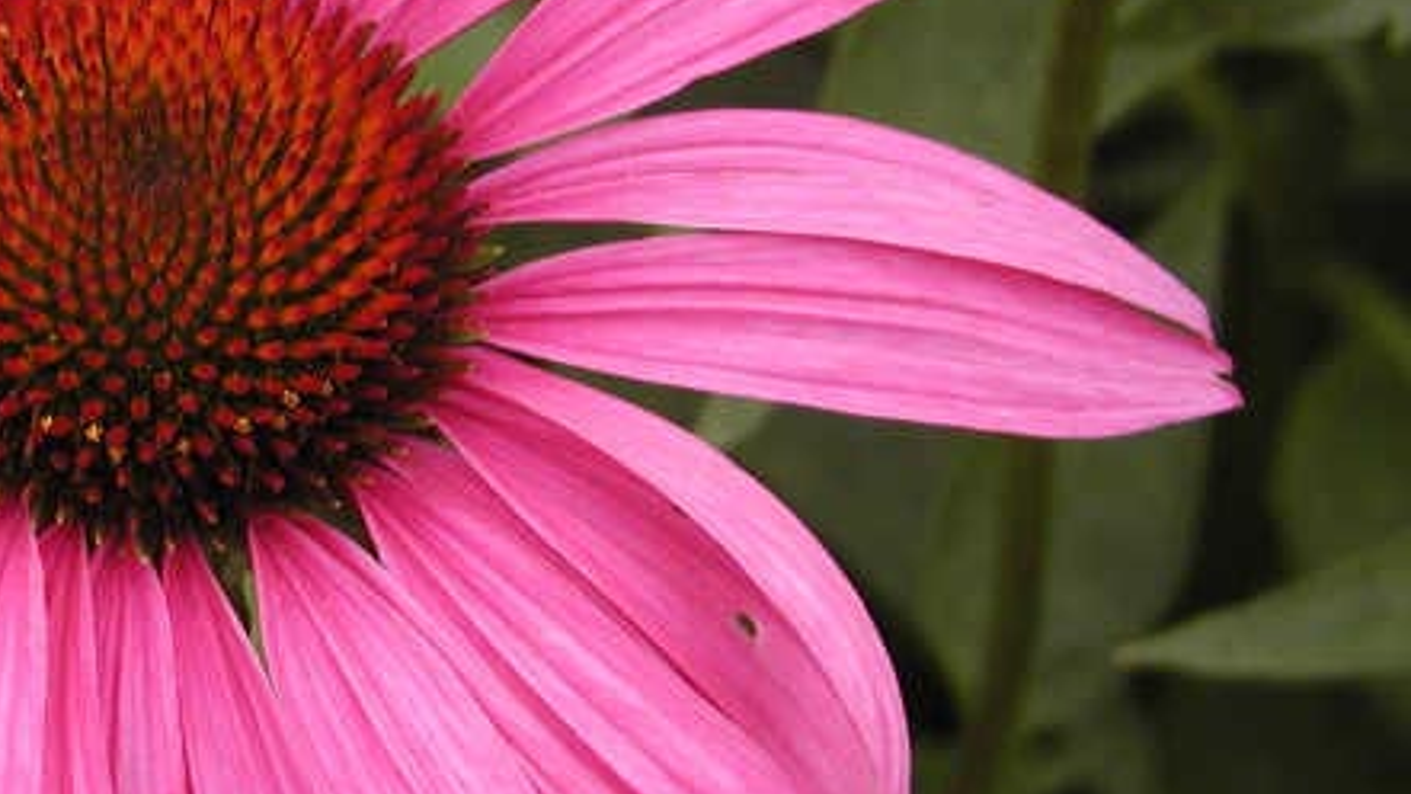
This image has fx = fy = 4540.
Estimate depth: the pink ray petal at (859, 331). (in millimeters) 219 millimeters
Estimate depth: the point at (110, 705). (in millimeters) 227 millimeters
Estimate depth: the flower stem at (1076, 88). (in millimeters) 235 millimeters
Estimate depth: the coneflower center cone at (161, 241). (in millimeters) 235 millimeters
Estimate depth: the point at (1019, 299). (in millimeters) 217 millimeters
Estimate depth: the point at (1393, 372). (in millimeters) 307 millimeters
